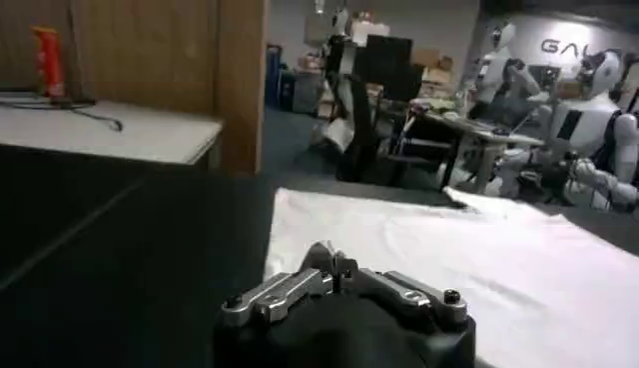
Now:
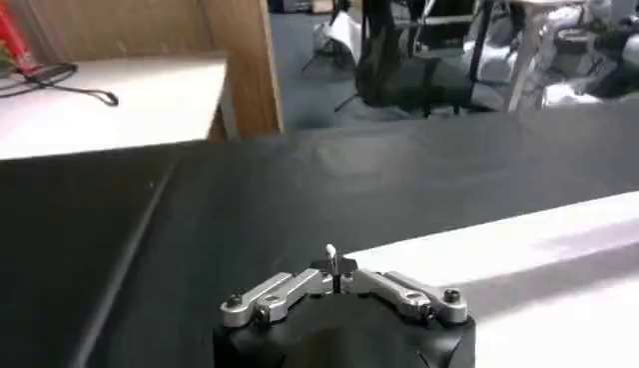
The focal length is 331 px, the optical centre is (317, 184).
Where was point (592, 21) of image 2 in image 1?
[538, 163]
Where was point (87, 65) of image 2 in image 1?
[105, 103]
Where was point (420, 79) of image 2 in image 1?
[390, 177]
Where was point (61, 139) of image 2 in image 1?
[66, 144]
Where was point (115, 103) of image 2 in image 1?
[120, 129]
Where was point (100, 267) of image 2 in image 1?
[70, 220]
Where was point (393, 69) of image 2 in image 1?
[368, 165]
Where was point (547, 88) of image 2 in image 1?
hidden
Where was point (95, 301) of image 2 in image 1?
[58, 237]
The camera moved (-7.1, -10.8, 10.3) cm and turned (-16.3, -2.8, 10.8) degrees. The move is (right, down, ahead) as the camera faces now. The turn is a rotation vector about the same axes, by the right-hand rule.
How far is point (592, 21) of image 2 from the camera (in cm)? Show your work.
Same point in image 1: (538, 163)
Lens distortion: small
With the camera's turn undone = (538, 163) rotated by (16.3, 2.8, -10.8) degrees = (564, 12)
Disparity in x = 564 - 592 = -28 px
Pixels from centre = 564 - 317 = 247 px
Depth = (focal length × move right - pixels from centre × move ahead) / disparity = (331 × (-7.1) - 247 × 10.3) / (-28) = (-2350.1 - 2544.1) / (-28) = -4894.2 / (-28) = 174.8 cm
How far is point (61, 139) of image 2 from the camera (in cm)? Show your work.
Same point in image 1: (66, 144)
Lens distortion: small
With the camera's turn undone = (66, 144) rotated by (16.3, 2.8, -10.8) degrees = (66, 96)
Disparity in y = 96 - 139 = -43 px
Pixels from centre = 96 - 184 = -88 px
Depth = (focal length × move down - pixels from centre × move ahead) / disparity = (331 × (-10.8) - (-88) × 10.3) / (-43) = (-3574.8 - (-906.4)) / (-43) = -2668.4 / (-43) = 62.1 cm
